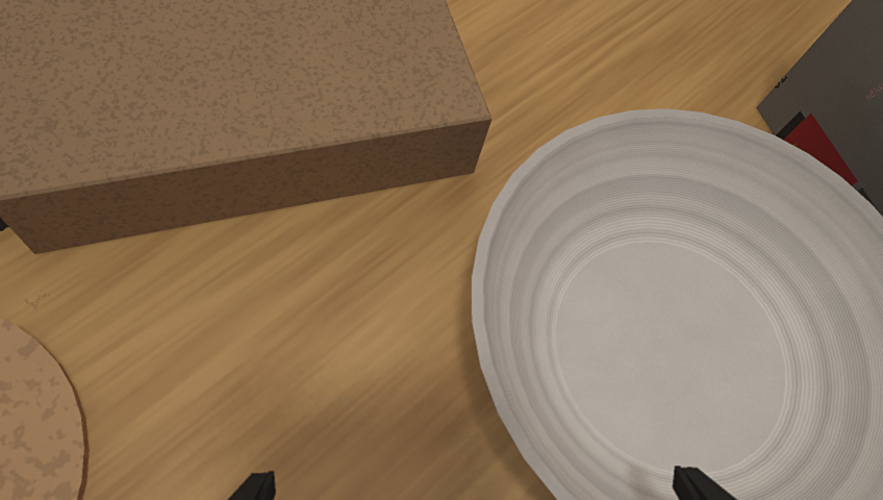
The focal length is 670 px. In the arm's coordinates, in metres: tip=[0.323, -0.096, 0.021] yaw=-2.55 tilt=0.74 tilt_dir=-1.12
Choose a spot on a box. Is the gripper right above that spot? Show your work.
Box: at (222, 109)
Spot straight below the gripper: (451, 495)
Error right in the image ≈ -0.067 m
Error up in the image ≈ 0.098 m
Image right, in the arm's axes = (cos(yaw), sin(yaw)) = (cos(-2.55), sin(-2.55)) = (-0.830, -0.558)
Image up, in the arm's axes = (-sin(yaw), cos(yaw)) = (0.558, -0.830)
Move = error right * image right + error up * image up = -0.067 * (-0.830, -0.558) + 0.098 * (0.558, -0.830) = (0.110, -0.044) m
New position = tip + move = (0.323, -0.096) + (0.110, -0.044) = (0.433, -0.140) m
Distance to move = sqrt(0.110^2 + (-0.044)^2) = 0.118 m
Lined up (within 0.02 m)? 0.118 >= 0.02, so no
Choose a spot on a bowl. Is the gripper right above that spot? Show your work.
Bowl: at (684, 314)
Spot straight below the gripper: (451, 495)
Error right in the image ≈ 0.074 m
Error up in the image ≈ 0.053 m
Image right, in the arm's axes = (cos(yaw), sin(yaw)) = (cos(-2.55), sin(-2.55)) = (-0.830, -0.558)
Image up, in the arm's axes = (-sin(yaw), cos(yaw)) = (0.558, -0.830)
Move = error right * image right + error up * image up = 0.074 * (-0.830, -0.558) + 0.053 * (0.558, -0.830) = (-0.032, -0.085) m
New position = tip + move = (0.323, -0.096) + (-0.032, -0.085) = (0.291, -0.181) m
Distance to move = sqrt((-0.032)^2 + (-0.085)^2) = 0.091 m
Lined up (within 0.02 m)? 0.091 >= 0.02, so no
